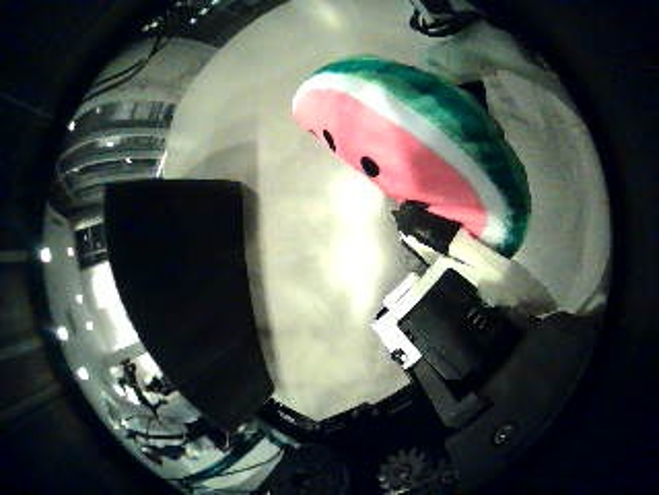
Figure out whether the spot at (209, 135) or the spot at (283, 234) is nearer the camera. Answer: The spot at (283, 234)
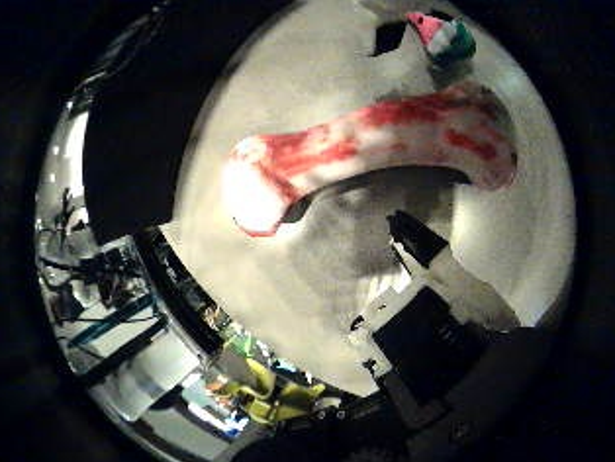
Figure out whether the spot at (294, 218) or the spot at (259, 200) is nearer the camera. Answer: The spot at (259, 200)
